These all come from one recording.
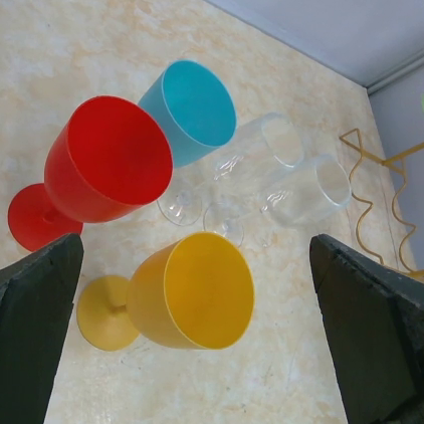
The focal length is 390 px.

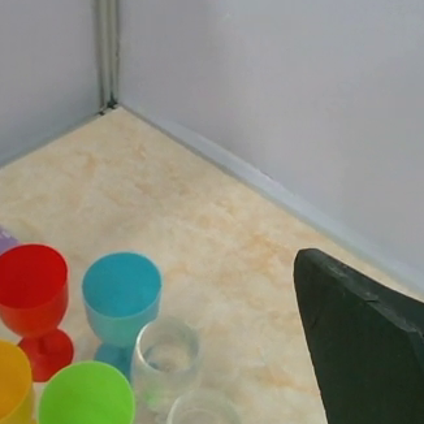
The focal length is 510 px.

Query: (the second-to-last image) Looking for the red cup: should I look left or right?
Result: Left
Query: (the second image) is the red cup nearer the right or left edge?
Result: Left
